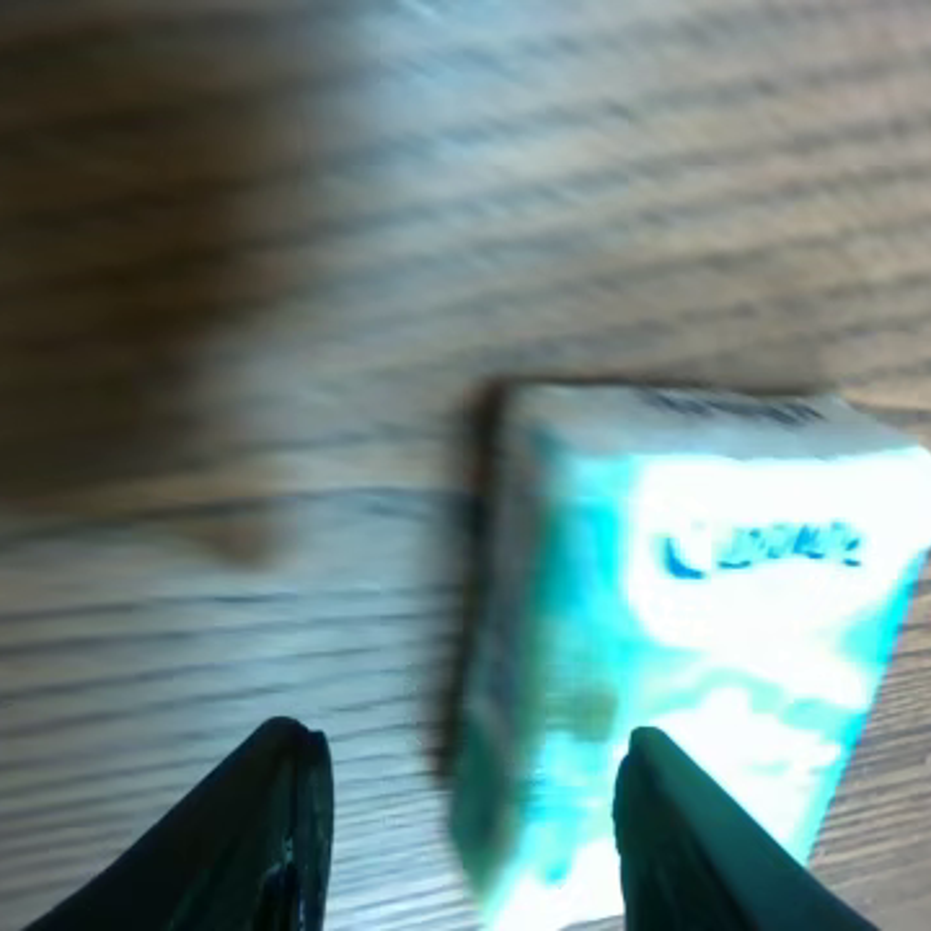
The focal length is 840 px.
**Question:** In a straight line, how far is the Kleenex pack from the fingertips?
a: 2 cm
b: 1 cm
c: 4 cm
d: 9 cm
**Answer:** c

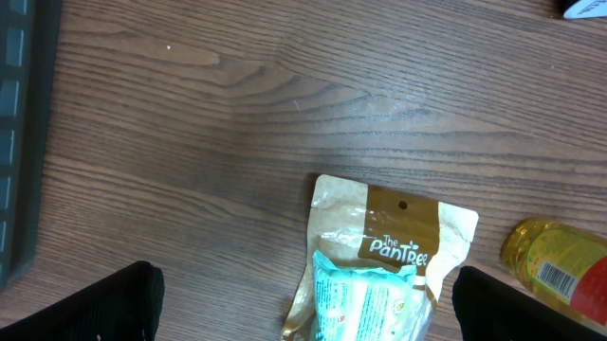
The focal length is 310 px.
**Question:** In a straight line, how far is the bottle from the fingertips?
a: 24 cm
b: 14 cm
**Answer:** a

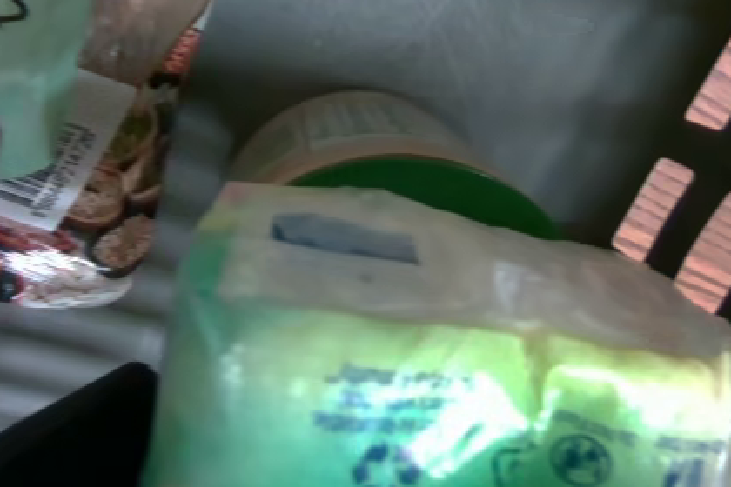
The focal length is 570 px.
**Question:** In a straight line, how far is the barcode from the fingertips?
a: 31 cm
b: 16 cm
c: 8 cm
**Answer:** c

